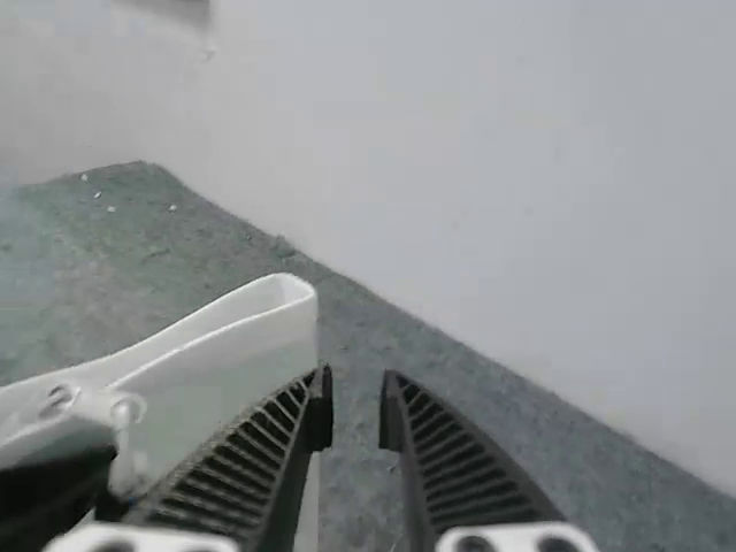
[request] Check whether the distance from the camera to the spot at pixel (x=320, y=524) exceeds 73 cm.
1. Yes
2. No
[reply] 2
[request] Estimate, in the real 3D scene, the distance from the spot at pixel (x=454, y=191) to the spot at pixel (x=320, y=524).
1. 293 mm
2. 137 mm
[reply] 1
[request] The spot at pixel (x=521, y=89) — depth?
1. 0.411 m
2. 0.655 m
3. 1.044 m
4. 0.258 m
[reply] 1
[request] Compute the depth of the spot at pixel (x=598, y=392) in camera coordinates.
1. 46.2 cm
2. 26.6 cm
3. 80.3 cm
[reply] 1
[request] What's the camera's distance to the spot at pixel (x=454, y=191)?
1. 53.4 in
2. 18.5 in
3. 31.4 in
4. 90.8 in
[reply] 2
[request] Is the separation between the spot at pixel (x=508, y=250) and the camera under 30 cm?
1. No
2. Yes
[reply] 1
